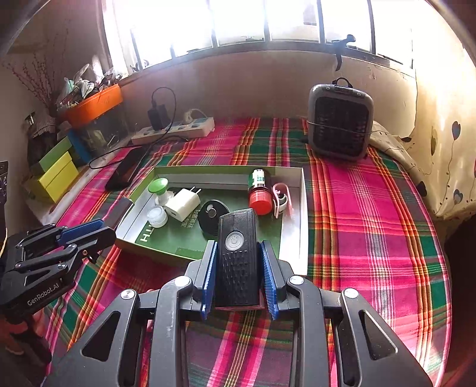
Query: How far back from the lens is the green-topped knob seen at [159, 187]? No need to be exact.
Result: 25 cm from the camera.
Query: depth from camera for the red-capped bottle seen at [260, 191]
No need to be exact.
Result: It's about 22 cm away.
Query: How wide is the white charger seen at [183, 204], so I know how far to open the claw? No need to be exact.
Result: I'd say 5 cm.
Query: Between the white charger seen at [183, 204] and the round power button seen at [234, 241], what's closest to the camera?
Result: That would be the round power button.
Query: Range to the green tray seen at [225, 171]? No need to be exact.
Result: The camera is 26 cm from the green tray seen at [225, 171].
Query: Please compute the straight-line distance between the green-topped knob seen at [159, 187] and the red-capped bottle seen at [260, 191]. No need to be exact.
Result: It comes to 15 cm.
